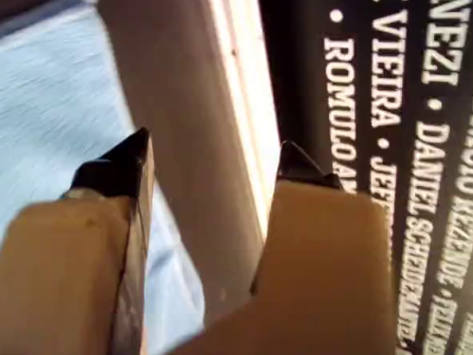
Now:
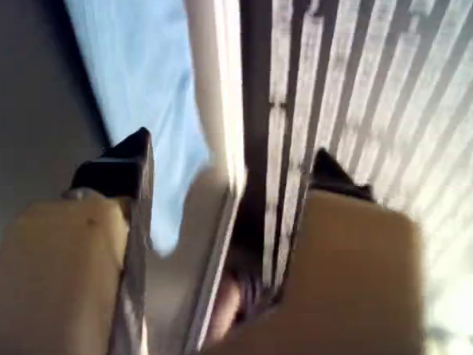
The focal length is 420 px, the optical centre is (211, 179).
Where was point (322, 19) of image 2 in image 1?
[397, 165]
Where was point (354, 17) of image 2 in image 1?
[441, 167]
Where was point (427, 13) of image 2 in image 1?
out of view
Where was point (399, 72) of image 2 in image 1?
out of view
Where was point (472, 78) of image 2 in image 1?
out of view
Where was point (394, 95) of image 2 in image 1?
out of view
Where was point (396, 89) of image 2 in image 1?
out of view
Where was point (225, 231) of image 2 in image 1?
out of view
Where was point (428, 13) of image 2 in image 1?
out of view
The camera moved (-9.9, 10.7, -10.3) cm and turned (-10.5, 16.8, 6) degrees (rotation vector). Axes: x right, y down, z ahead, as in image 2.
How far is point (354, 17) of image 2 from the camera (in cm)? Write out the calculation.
Same point in image 1: (441, 167)
Lens distortion: small
Corrected for the turn = (441, 167) rotated by (10.5, -16.8, -6) degrees = (297, 78)
Disparity in y = 78 - 17 = 61 px
Pixels from centre = 78 - 179 = -101 px
Depth = (focal length * move down - pixels from centre * move ahead) / disparity = (420 * 10.7 - (-101) * (-10.3)) / 61 = (4494 - 1040.3) / 61 = 3453.7 / 61 = 56.6 cm
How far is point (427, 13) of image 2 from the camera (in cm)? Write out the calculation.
Same point in image 1: out of view, so can't triangulate
Depth by eye: about 53.6 cm
